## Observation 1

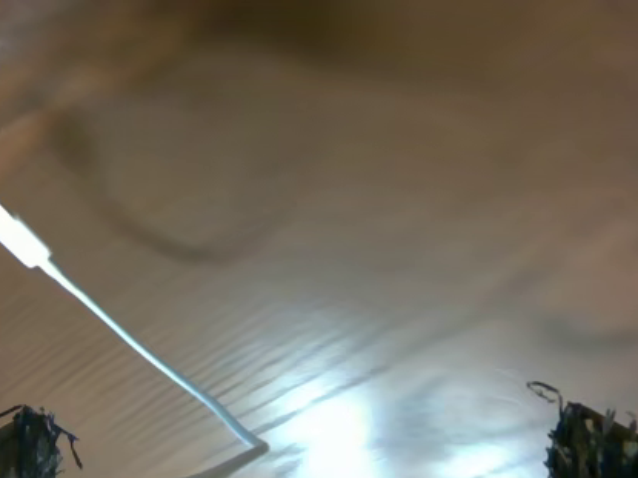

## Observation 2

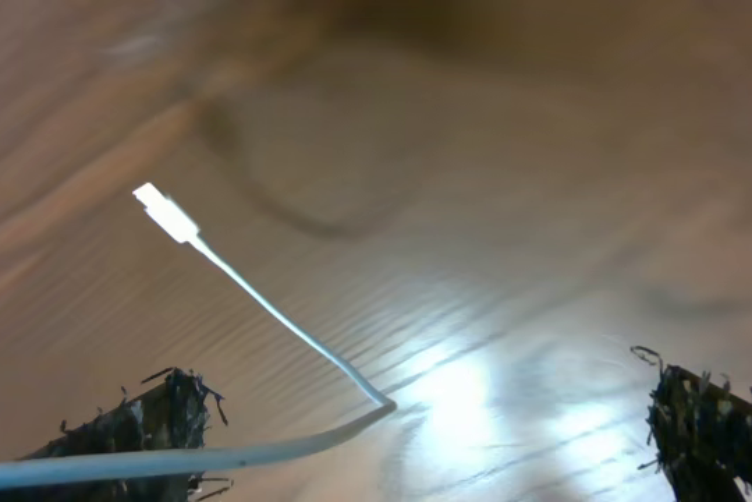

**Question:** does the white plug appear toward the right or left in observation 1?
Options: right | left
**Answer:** left

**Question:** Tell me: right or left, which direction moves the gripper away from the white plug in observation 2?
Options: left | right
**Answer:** right

